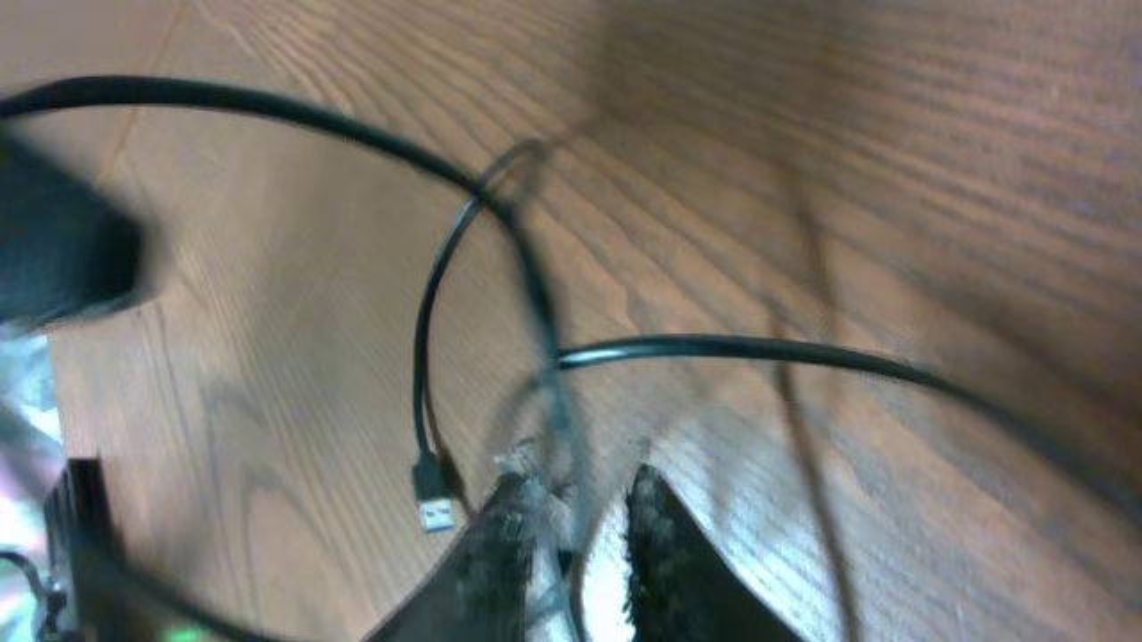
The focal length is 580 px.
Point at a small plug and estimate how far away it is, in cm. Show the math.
Pixel: (430, 487)
Edge pixels: (423, 456), (441, 530)
Apparent size = sqrt((441 - 423)**2 + (530 - 456)**2) = 76 px
Physical size ~ 3.3 cm
Distance = focal length * physical size / apparent size = 580 * 3.3 / 76 = 25.2 cm
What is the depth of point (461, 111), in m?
0.303
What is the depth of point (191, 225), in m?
0.506
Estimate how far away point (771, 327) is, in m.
0.182
